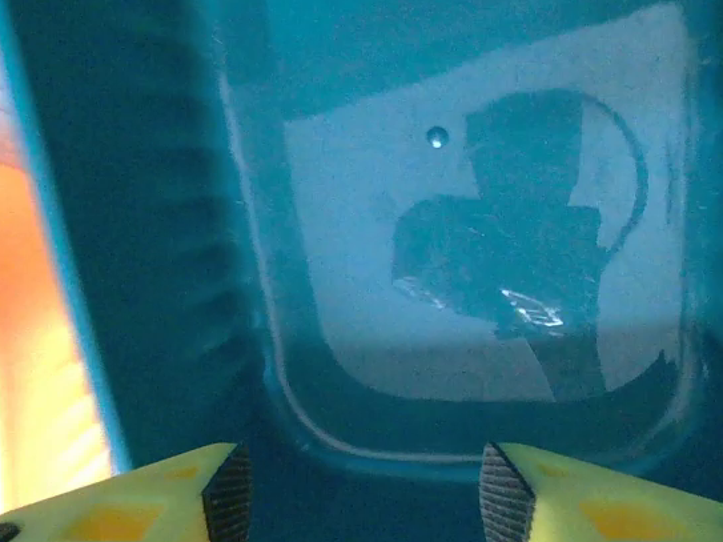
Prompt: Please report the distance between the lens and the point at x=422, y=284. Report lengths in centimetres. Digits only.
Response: 16.1

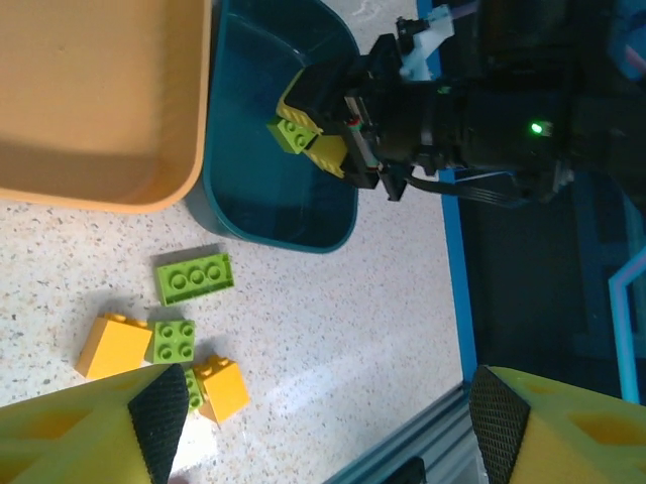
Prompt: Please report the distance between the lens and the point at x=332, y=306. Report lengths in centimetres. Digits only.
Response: 44.8

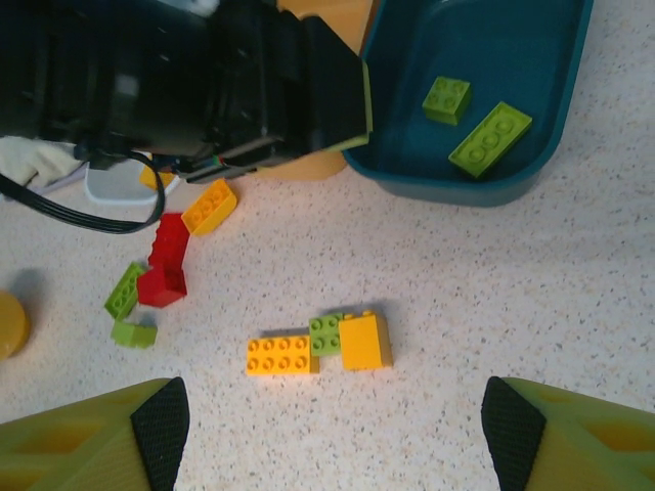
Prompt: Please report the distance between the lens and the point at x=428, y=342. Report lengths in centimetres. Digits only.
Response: 31.8

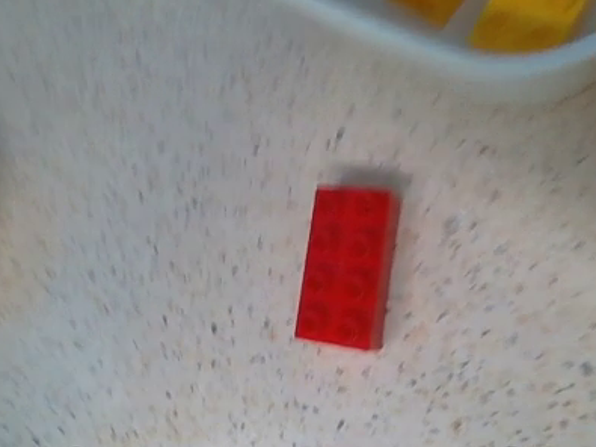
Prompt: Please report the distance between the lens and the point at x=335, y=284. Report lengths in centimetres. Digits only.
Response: 23.3

